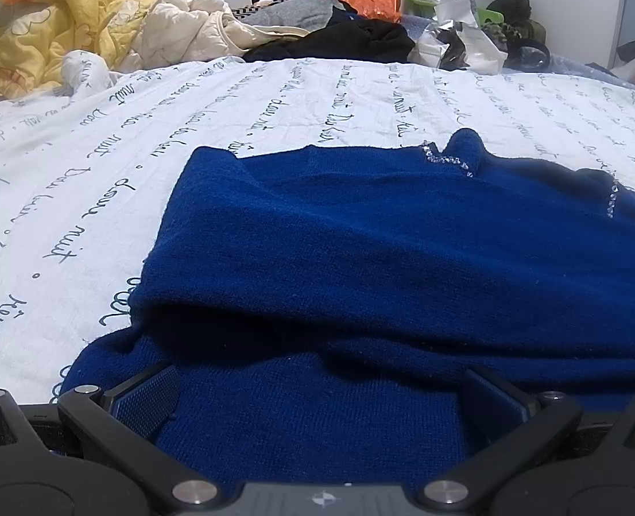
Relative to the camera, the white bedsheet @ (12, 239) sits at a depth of 8.9 inches.
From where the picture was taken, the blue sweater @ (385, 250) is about 6.6 inches away.
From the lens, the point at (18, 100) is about 20.0 inches away.
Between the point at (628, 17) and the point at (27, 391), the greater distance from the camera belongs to the point at (628, 17).
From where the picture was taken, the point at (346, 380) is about 5.7 inches away.
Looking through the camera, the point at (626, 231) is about 8.6 inches away.
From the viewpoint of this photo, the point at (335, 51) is 25.9 inches away.
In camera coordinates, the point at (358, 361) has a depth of 5.8 inches.
